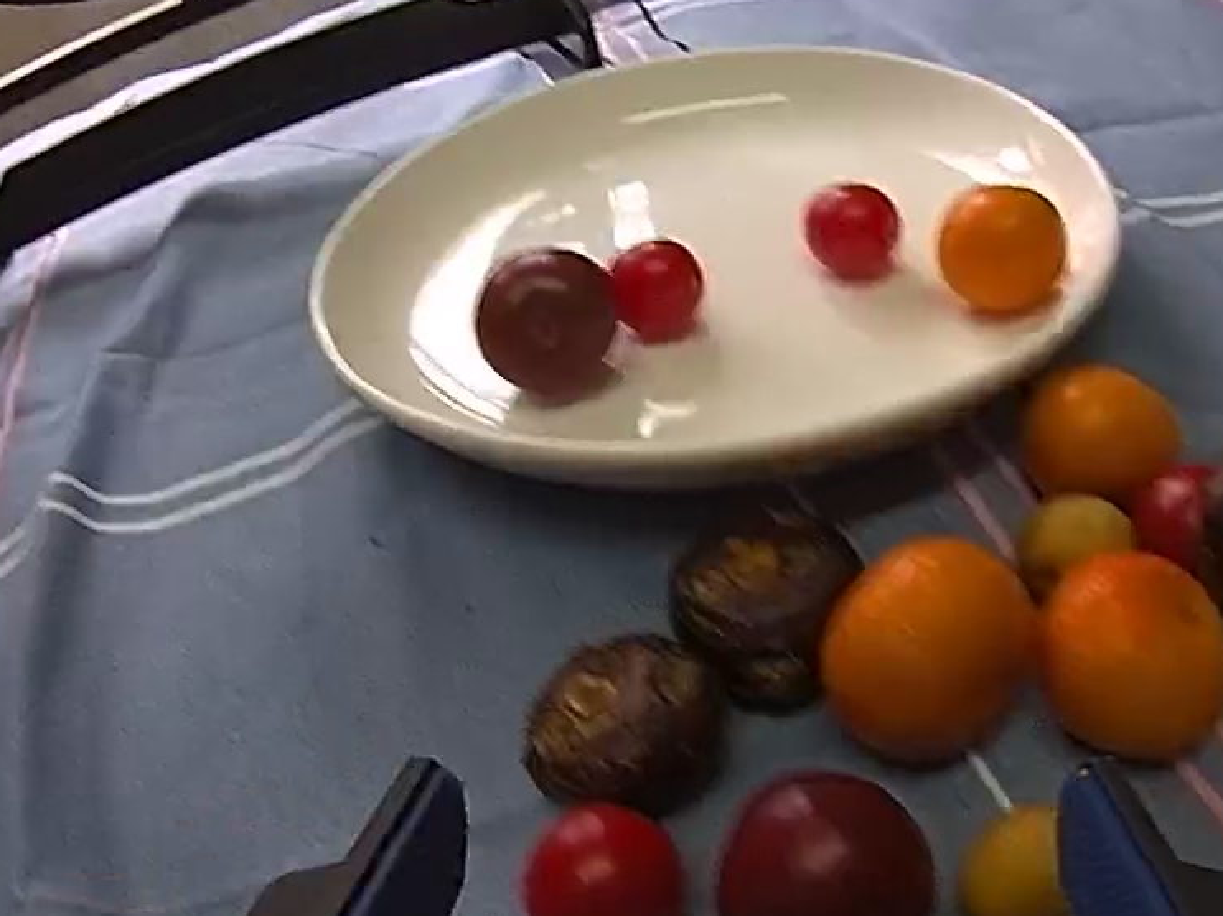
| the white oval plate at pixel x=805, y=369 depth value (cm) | 28.6 |
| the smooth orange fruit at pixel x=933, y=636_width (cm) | 4.4 |
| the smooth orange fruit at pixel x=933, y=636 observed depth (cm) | 18.5 |
